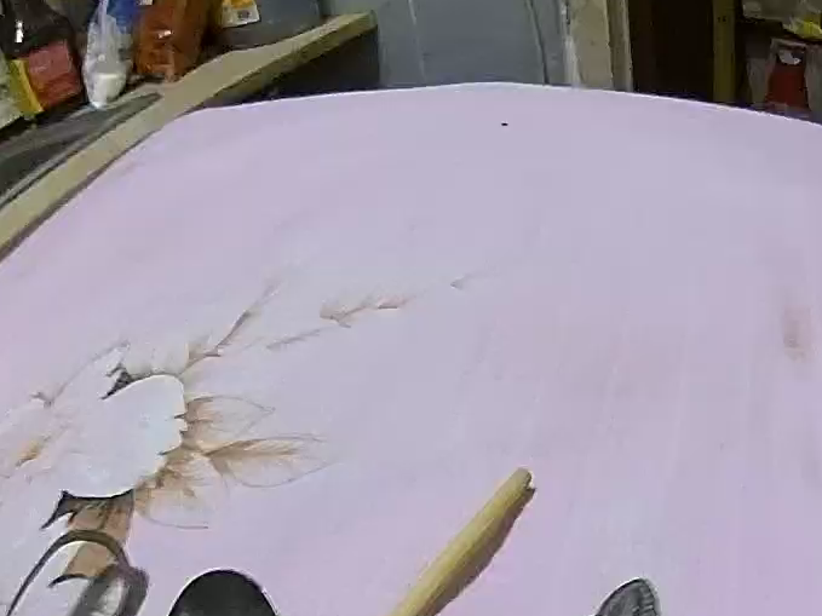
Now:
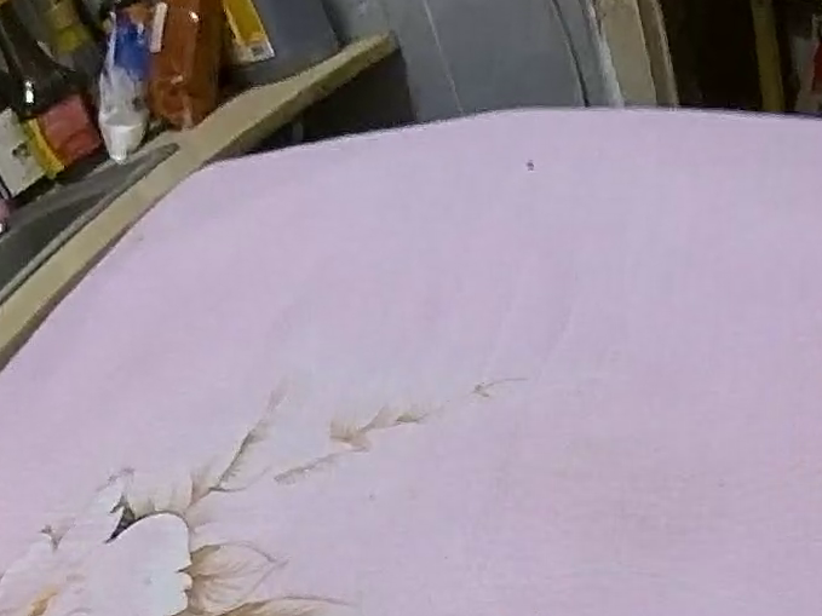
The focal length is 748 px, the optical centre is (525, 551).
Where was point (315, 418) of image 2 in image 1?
[306, 301]
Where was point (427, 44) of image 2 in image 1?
[404, 26]
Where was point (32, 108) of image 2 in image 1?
[20, 48]
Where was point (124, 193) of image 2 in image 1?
[105, 133]
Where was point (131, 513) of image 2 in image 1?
[127, 375]
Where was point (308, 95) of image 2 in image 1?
[287, 60]
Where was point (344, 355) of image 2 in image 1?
[333, 258]
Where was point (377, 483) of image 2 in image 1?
[362, 351]
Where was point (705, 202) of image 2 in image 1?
[657, 163]
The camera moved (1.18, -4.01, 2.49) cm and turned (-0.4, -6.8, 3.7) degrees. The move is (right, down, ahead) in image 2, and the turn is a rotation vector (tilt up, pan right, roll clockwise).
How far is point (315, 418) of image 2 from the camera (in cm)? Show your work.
Same point in image 1: (306, 301)
Lens distortion: too large to triangulate
Depth by eye ≈ 21.1 cm
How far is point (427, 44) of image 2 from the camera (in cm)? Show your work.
Same point in image 1: (404, 26)
Lens distortion: too large to triangulate
Depth by eye ≈ 61.2 cm
